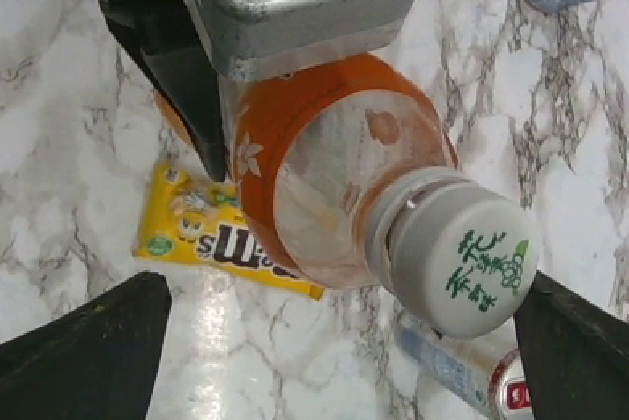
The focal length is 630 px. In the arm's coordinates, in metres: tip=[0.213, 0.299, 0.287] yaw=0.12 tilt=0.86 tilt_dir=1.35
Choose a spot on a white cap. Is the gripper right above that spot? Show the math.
White cap: pixel (457, 266)
Spot straight below the gripper: (321, 276)
Error right in the picture ≈ 0.012 m
Error up in the picture ≈ 0.010 m
Picture right, in the arm's axes = (cos(yaw), sin(yaw)) = (cos(0.12), sin(0.12)) = (0.993, 0.120)
Picture up, in the arm's axes = (-sin(yaw), cos(yaw)) = (-0.120, 0.993)
Move = error right × picture right + error up × picture up = 0.012 × (0.993, 0.120) + 0.010 × (-0.120, 0.993) = (0.011, 0.011) m
Goal = tip + move = (0.213, 0.299) + (0.011, 0.011) = (0.224, 0.310) m
Distance to move = √(0.011² + 0.011²) = 0.016 m
Lined up (within 0.02 m)? 0.016 < 0.02, so yes
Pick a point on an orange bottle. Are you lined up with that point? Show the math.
Orange bottle: pixel (356, 198)
Spot straight below the gripper: (321, 276)
Error right in the picture ≈ 0.002 m
Error up in the picture ≈ 0.021 m
Picture right, in the arm's axes = (cos(yaw), sin(yaw)) = (cos(0.12), sin(0.12)) = (0.993, 0.120)
Picture up, in the arm's axes = (-sin(yaw), cos(yaw)) = (-0.120, 0.993)
Move = error right × picture right + error up × picture up = 0.002 × (0.993, 0.120) + 0.021 × (-0.120, 0.993) = (-0.001, 0.021) m
Goal = tip + move = (0.213, 0.299) + (-0.001, 0.021) = (0.212, 0.320) m
Distance to move = √((-0.001)² + 0.021²) = 0.021 m
Lined up (within 0.02 m)? 0.021 ≥ 0.02, so no
